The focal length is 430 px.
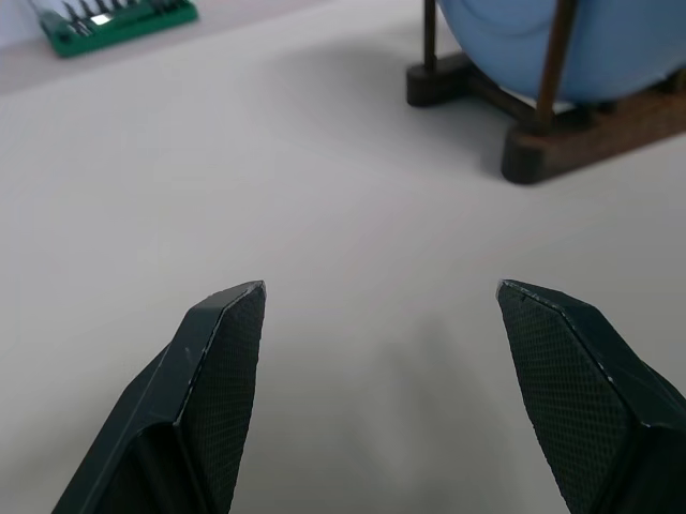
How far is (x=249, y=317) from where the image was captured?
0.09 m

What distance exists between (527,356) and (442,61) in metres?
0.21

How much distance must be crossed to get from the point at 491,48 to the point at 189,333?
7.37 inches

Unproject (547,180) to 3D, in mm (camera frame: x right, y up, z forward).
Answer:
(89, 35, 183)

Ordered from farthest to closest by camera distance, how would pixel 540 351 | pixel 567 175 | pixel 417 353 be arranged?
1. pixel 567 175
2. pixel 417 353
3. pixel 540 351

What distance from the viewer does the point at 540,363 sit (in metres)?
0.08

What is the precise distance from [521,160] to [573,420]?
5.29 inches

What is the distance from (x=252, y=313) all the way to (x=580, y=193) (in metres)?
0.15

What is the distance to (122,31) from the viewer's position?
0.43 metres

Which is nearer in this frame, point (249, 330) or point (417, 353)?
point (249, 330)

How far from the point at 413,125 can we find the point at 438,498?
0.19 meters

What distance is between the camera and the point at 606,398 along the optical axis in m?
0.06

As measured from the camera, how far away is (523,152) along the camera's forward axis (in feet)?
0.58

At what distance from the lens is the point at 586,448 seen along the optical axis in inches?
2.65

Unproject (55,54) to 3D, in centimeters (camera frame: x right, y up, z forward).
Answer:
(-29.8, 21.4, 43.3)

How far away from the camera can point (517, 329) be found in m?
0.09

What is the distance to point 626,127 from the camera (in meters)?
0.18

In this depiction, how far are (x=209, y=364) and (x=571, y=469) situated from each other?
0.207 feet

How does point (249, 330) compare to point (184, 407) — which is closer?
point (184, 407)

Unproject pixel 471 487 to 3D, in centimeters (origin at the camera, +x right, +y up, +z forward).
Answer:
(2.7, -4.9, 9.0)

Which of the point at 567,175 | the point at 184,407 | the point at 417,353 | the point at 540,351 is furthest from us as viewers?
the point at 567,175

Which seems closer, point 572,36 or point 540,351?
point 540,351

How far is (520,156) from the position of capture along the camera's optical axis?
0.588 feet
